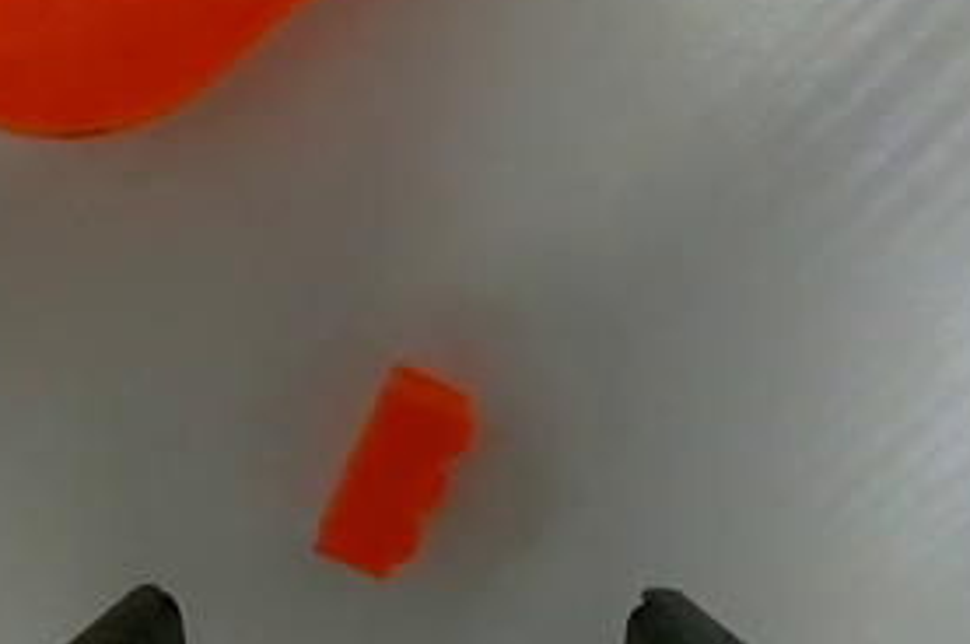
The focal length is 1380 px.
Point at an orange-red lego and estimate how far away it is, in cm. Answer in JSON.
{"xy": [397, 470], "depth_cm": 16.3}
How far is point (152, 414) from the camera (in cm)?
16.6
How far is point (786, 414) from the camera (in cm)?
16.2
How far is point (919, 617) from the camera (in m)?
0.17
